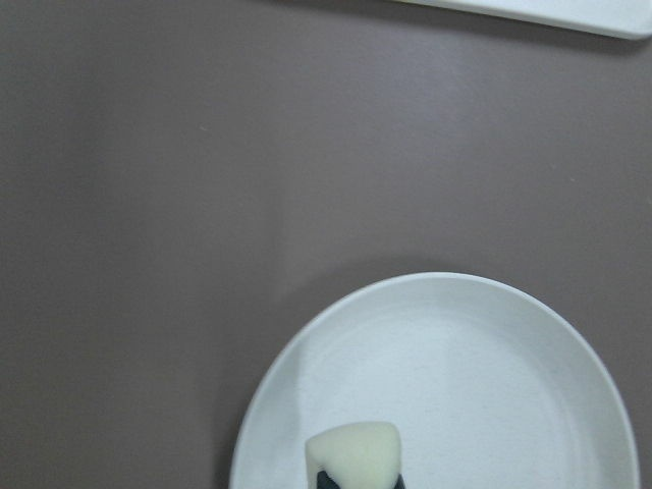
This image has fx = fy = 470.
Would the surface at <465, 98> be more than 20cm from the camera in this shot?
[a] Yes
[b] No
a
Is the surface at <523, 166> nearer than 60cm to the camera or not?
[a] Yes
[b] No
a
Check: the surface at <267, 305> nearer than 10cm to camera?
[a] Yes
[b] No
b
How far into the scene is the surface at <632, 124>, counting from the camera?
[a] 62.5cm
[b] 30.0cm
b
What's the distance to the surface at <628, 24> from the camera position?
[a] 31.2cm
[b] 64.2cm
a
